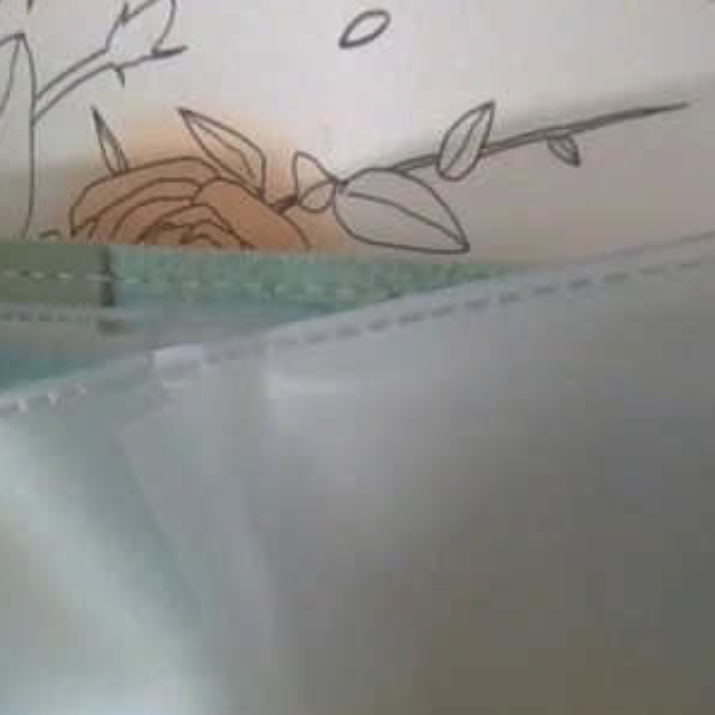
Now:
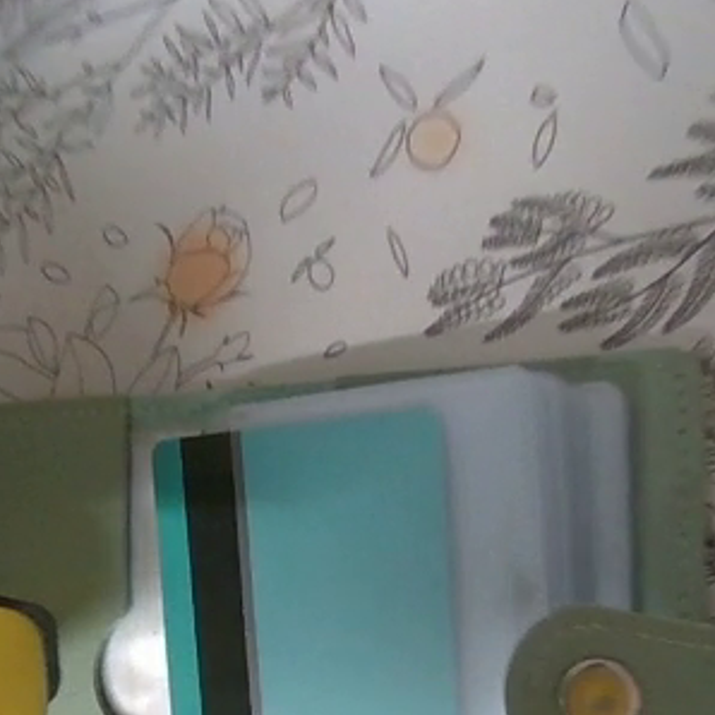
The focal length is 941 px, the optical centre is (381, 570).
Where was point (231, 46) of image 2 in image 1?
out of view
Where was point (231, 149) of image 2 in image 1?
out of view
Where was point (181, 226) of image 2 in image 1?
out of view
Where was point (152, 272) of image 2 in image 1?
out of view
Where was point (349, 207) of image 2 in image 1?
out of view
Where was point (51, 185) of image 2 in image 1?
out of view
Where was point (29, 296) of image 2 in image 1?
out of view
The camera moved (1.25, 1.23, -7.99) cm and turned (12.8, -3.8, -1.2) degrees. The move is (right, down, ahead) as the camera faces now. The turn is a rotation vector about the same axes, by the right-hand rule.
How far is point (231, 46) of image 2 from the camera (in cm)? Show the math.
In image 1: out of view, so can't triangulate
Depth: about 16.7 cm
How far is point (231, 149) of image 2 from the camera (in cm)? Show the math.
In image 1: out of view, so can't triangulate
Depth: about 16.8 cm
